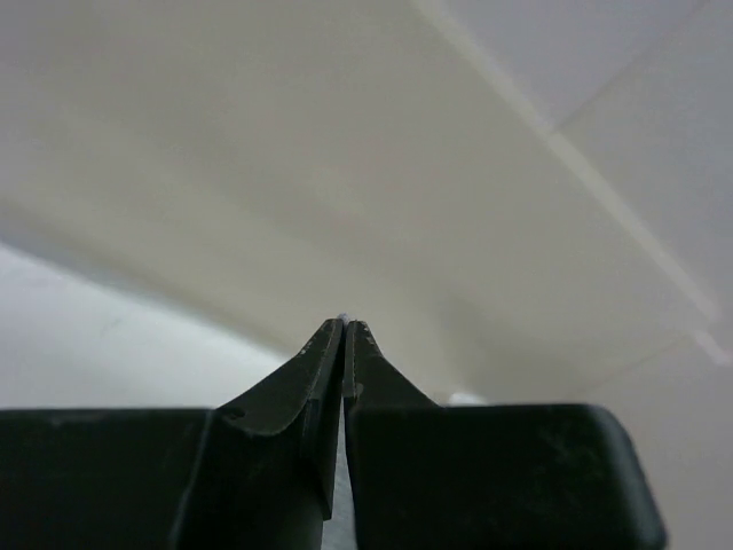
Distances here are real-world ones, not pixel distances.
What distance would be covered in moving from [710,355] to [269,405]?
3.143ft

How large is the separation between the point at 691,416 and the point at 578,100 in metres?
0.600

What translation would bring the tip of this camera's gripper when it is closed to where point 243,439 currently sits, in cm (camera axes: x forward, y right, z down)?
(-11.0, -0.6, -0.2)

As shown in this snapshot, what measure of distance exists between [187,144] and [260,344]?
34.8cm

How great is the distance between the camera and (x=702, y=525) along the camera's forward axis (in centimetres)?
69.2

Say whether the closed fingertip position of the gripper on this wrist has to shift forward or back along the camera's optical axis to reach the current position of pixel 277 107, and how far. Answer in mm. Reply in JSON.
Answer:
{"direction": "forward", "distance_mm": 346}

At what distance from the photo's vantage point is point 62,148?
523mm

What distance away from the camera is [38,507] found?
0.097ft

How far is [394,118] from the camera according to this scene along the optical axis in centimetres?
50.8

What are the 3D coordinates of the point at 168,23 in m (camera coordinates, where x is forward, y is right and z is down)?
(0.436, -0.187, -0.254)

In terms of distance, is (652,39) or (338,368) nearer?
(338,368)

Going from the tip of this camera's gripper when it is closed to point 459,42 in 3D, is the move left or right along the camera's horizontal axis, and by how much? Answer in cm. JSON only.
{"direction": "right", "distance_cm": 11.0}

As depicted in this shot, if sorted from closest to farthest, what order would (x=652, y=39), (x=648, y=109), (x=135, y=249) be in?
(x=652, y=39), (x=648, y=109), (x=135, y=249)

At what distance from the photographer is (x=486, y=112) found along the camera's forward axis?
0.508 metres

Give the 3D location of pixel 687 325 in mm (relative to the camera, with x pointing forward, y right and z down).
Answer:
(789, 589, 80)

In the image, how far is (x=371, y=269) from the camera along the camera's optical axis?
66.8 cm

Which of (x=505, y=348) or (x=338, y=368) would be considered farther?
(x=505, y=348)

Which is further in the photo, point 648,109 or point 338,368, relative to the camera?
point 648,109

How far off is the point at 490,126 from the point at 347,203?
19.8 centimetres

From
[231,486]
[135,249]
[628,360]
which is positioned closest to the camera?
[231,486]

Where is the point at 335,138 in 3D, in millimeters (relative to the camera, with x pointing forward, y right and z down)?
(522, -27, -167)

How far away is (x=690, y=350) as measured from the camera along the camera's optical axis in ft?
2.660

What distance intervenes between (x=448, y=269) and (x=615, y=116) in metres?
0.288

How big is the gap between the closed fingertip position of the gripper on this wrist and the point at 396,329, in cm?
62.3

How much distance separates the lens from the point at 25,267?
1.826 feet

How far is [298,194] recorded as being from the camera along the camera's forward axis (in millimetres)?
574

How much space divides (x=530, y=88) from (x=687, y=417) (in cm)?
65.0
